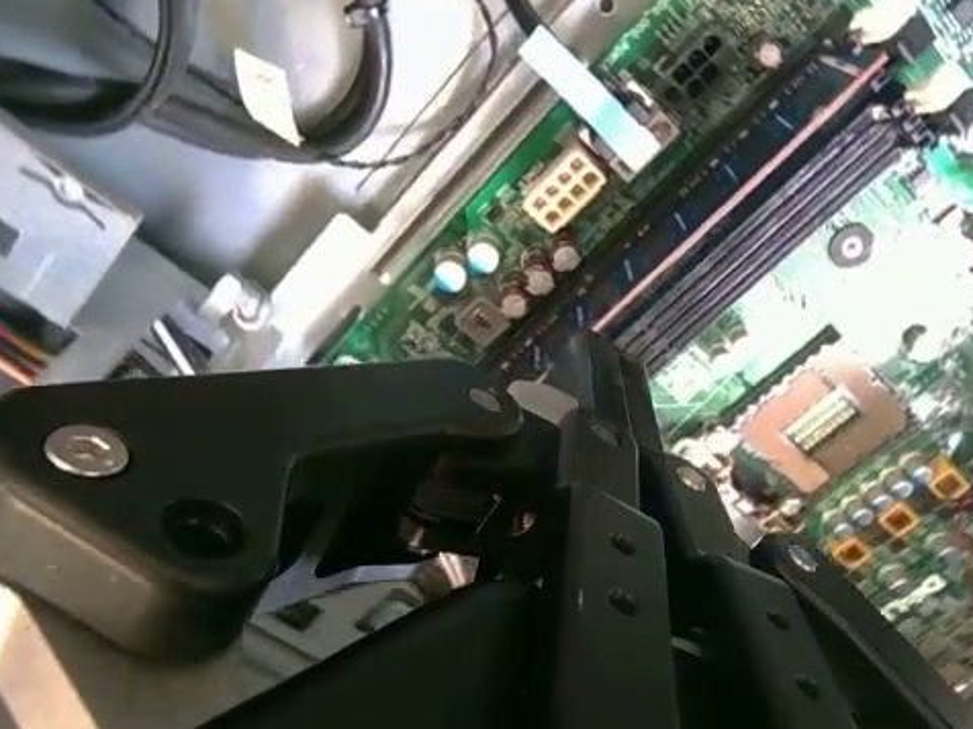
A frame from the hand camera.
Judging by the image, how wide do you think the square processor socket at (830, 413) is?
1.5 in wide.
